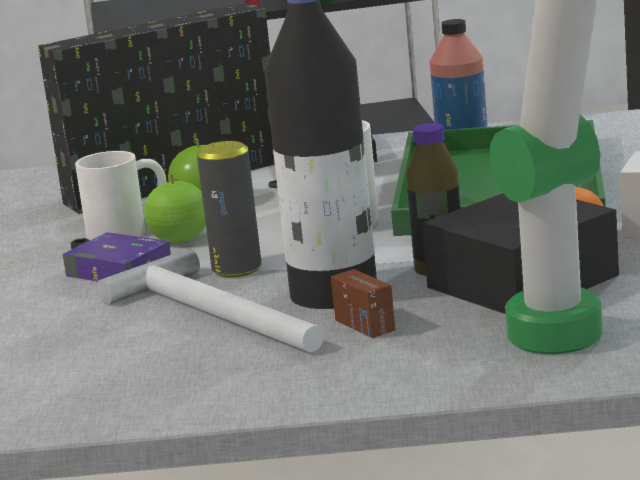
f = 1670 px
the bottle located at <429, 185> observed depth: 164 centimetres
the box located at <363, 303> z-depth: 154 centimetres
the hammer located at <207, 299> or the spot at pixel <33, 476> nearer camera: the spot at pixel <33, 476>
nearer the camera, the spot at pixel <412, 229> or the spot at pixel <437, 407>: the spot at pixel <437, 407>
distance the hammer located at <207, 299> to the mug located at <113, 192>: 28 centimetres
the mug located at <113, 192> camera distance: 185 centimetres
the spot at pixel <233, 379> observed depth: 149 centimetres
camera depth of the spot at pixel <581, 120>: 144 centimetres
